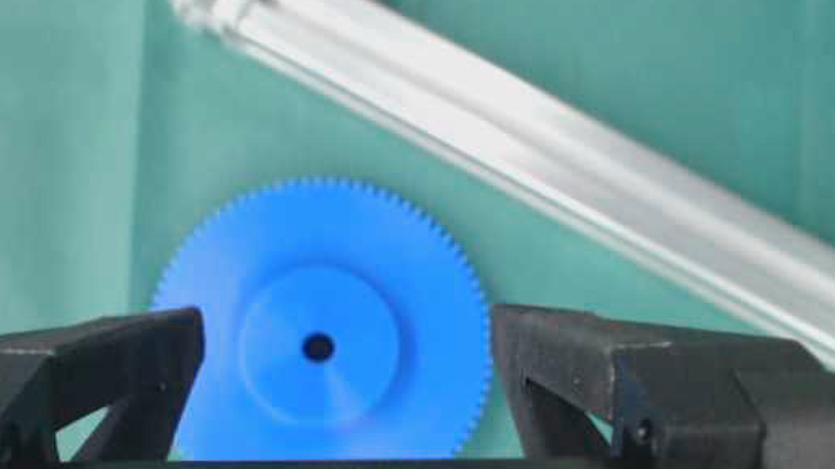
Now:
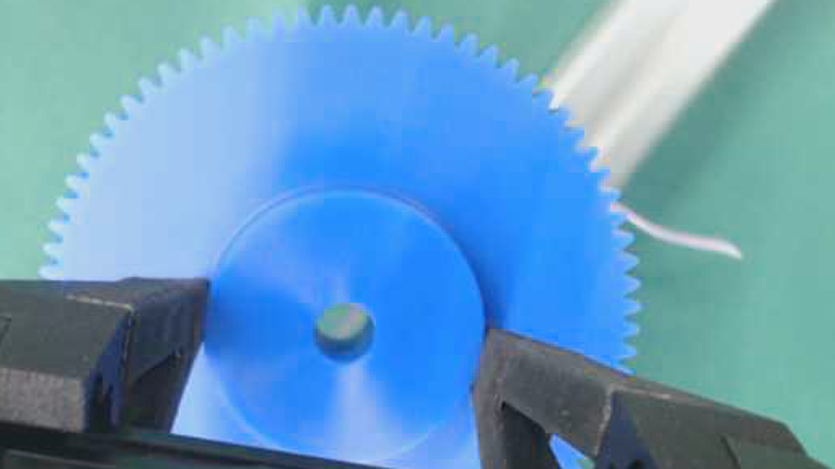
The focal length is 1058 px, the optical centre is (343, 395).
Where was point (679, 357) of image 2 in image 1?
out of view
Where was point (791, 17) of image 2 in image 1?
out of view
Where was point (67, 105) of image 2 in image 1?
out of view
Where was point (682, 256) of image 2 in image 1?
out of view
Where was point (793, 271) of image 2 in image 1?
out of view
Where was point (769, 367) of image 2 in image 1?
out of view
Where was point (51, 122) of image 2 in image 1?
out of view
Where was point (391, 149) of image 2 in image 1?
out of view
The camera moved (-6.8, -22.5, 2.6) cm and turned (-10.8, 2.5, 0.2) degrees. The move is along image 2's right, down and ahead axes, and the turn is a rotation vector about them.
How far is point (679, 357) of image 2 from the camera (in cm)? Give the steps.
In image 1: out of view, so can't triangulate
Depth ≈ 30.1 cm
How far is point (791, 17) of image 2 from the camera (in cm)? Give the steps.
In image 1: out of view, so can't triangulate
Depth ≈ 28.1 cm
